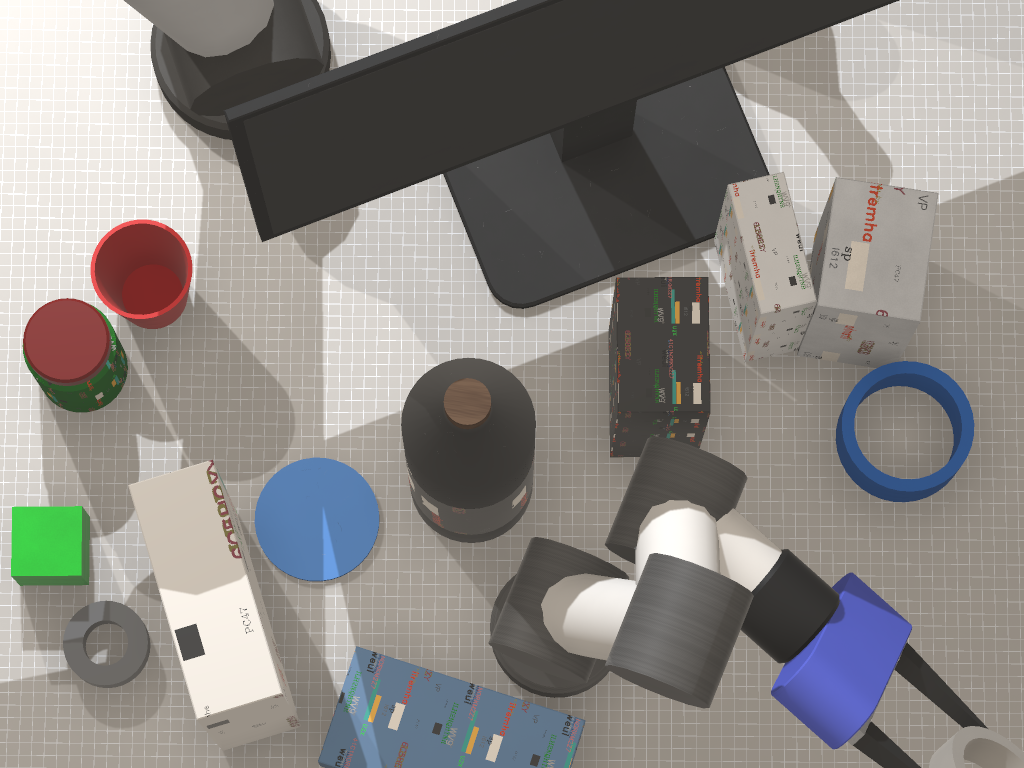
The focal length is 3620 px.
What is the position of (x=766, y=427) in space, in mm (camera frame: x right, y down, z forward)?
(183, 31, 2599)

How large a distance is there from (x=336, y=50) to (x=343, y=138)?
366 millimetres

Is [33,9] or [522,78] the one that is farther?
[33,9]

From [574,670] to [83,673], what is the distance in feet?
1.197

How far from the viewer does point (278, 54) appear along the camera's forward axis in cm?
250.6

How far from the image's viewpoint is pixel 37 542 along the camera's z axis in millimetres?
2532

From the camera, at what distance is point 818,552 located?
2582 mm

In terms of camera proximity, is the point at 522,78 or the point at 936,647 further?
the point at 936,647

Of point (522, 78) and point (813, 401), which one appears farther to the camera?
point (813, 401)

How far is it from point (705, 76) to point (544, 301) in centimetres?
20.4

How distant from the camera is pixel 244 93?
2.550 meters

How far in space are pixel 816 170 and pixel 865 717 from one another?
46.5 centimetres

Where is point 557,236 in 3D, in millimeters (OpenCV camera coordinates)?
(33, -107, 2615)

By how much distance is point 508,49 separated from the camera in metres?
2.246

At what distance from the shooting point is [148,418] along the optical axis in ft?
8.526

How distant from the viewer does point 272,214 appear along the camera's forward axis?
94.91 inches

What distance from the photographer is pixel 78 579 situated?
254.6cm
